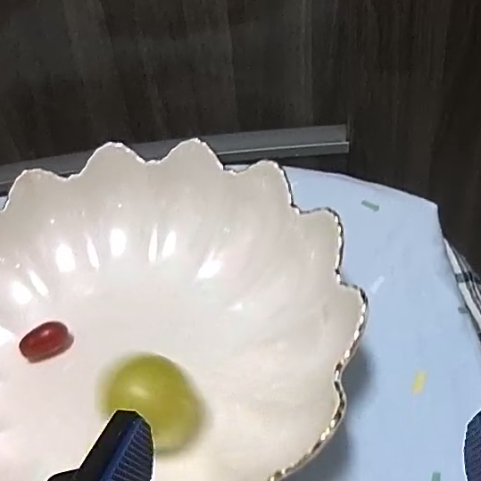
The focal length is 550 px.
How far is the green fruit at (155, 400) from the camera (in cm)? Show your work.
True size: about 5.5 cm
Opposite edges: (110, 371), (198, 427)
Size in the image = sqrt((198 - 110)^2 + (427 - 371)^2) = 104 px
Distance = focal length * true size / size in the image = 550 * 5.5 / 104 = 29.1 cm
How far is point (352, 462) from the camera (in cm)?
27.1
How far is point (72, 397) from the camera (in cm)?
29.9
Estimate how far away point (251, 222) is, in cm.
34.3
